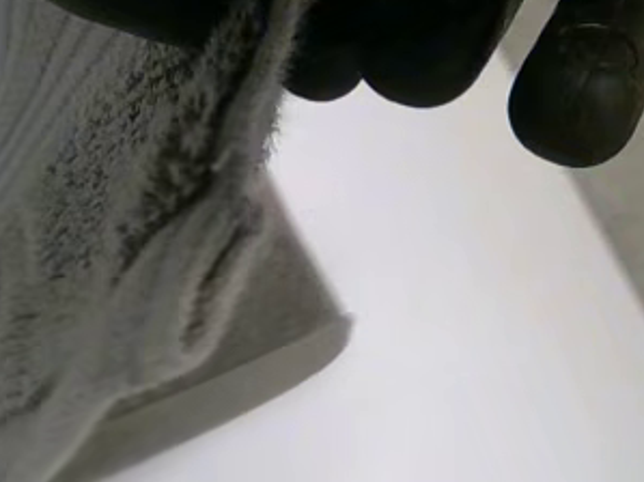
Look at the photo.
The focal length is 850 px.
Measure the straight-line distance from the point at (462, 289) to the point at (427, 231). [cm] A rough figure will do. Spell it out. Four centimetres.
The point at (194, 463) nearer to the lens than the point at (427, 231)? Yep.
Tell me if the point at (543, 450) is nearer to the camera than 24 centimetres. Nope.
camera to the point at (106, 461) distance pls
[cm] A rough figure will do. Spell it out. Thirty centimetres.
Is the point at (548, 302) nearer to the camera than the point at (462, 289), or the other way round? The point at (462, 289).
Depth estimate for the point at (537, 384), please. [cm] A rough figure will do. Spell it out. Fifty-five centimetres.
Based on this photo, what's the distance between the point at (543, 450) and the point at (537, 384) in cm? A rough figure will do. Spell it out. Four centimetres.
